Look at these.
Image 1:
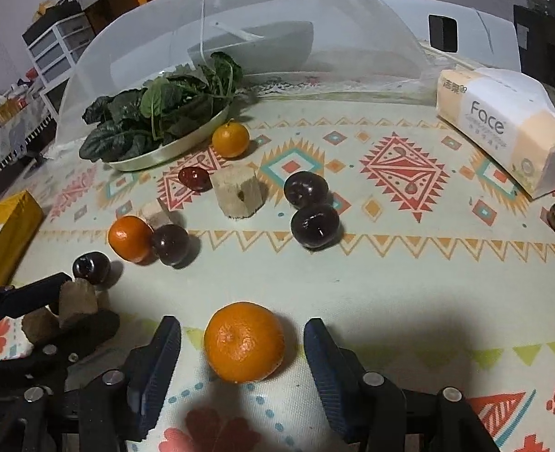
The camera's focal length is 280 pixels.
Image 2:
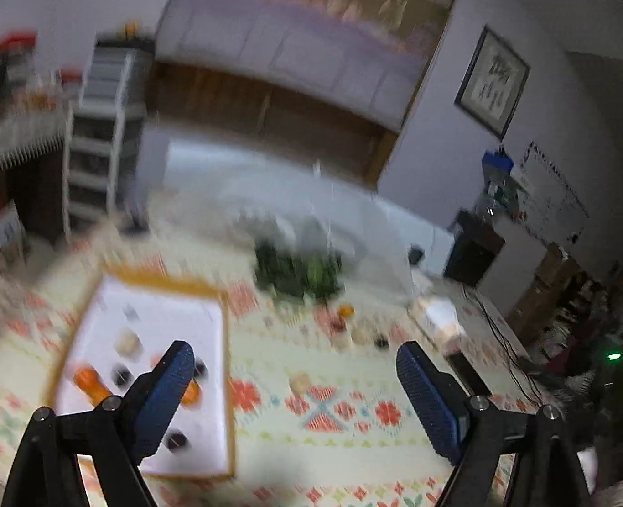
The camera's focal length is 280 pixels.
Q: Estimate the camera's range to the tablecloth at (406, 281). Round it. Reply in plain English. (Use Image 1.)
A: Maybe 14 cm.
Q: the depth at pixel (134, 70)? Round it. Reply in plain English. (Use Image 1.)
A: 43 cm.
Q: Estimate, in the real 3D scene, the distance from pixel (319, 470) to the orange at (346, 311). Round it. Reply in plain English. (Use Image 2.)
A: About 34 cm.
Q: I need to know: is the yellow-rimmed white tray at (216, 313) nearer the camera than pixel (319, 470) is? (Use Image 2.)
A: no
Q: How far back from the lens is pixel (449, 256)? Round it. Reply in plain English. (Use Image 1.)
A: Estimated at 15 cm.
